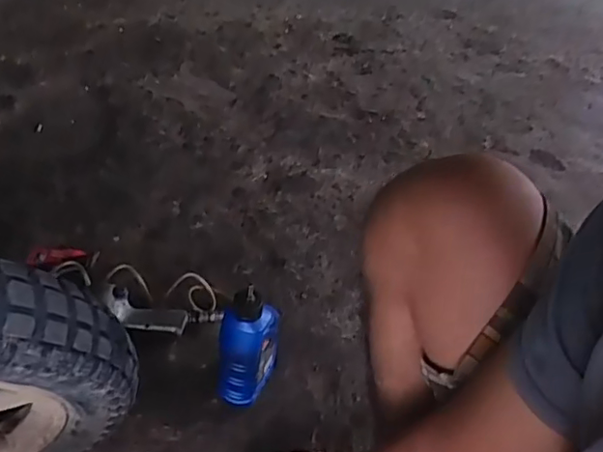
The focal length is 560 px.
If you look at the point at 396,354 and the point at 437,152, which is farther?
the point at 437,152

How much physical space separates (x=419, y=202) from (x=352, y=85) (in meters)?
1.456

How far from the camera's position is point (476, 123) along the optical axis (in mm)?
1742

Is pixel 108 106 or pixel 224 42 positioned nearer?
pixel 108 106

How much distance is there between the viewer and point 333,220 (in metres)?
1.255

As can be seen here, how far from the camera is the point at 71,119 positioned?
1515mm

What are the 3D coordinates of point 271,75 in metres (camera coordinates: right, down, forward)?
(-0.097, -0.479, 1.783)

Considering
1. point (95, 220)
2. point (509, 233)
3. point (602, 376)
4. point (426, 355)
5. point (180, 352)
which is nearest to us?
point (602, 376)

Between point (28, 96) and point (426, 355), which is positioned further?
point (28, 96)

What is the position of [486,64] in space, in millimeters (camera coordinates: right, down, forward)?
(683, -597, 2075)

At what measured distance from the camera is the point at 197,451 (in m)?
0.796

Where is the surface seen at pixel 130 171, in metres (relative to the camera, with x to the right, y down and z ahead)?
(-0.407, -0.130, 1.332)

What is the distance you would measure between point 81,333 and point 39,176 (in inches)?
37.90

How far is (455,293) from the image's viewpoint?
404 millimetres

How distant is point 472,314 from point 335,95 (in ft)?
4.650

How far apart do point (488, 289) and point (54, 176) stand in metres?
1.118

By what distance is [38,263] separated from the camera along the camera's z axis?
1.054 m

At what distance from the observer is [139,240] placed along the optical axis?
1151mm

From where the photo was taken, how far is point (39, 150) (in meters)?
1.354

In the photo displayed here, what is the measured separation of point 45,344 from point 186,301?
58.7 cm

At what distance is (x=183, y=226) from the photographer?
1.194m

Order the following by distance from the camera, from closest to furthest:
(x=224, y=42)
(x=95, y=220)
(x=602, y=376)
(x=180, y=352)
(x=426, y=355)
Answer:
(x=602, y=376) → (x=426, y=355) → (x=180, y=352) → (x=95, y=220) → (x=224, y=42)

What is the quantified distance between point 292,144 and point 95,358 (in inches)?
44.86
